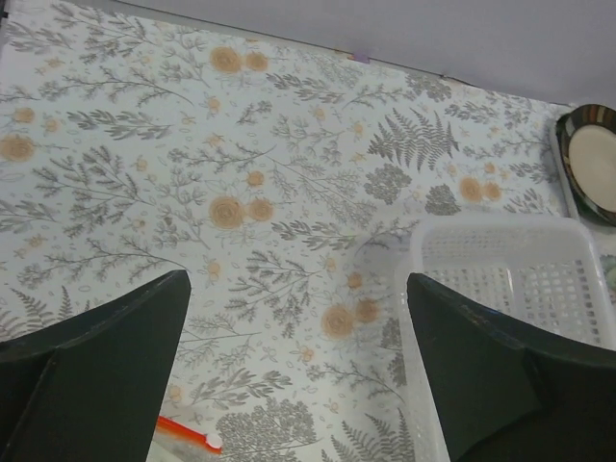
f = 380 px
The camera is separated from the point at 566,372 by 6.0 cm.
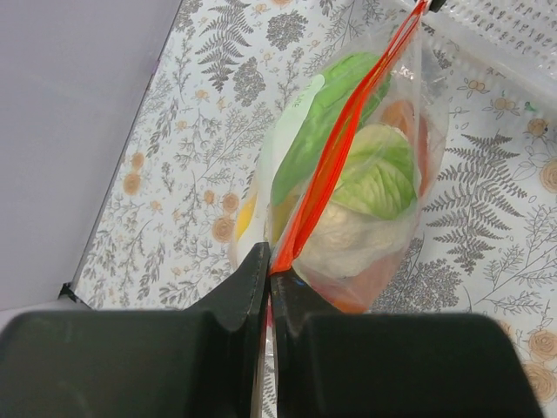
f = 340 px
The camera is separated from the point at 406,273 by 40.3 cm.
